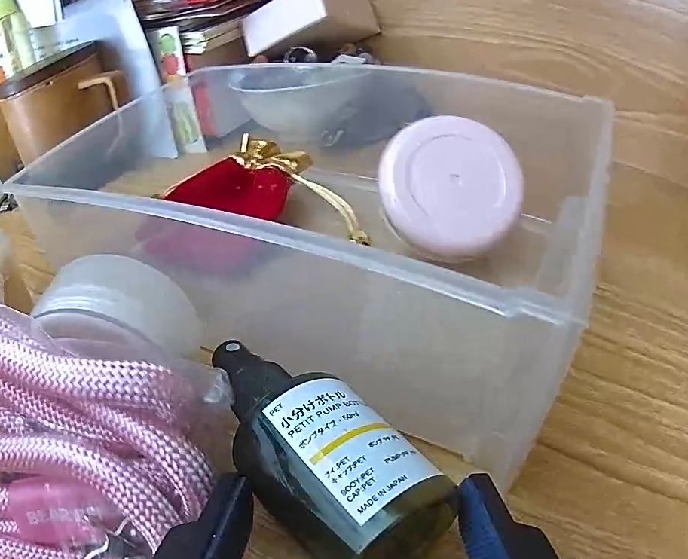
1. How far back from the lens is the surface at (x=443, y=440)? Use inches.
about 5.4 in
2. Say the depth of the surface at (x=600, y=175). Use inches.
about 4.9 in
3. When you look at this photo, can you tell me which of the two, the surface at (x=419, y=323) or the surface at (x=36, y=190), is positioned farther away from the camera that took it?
the surface at (x=36, y=190)
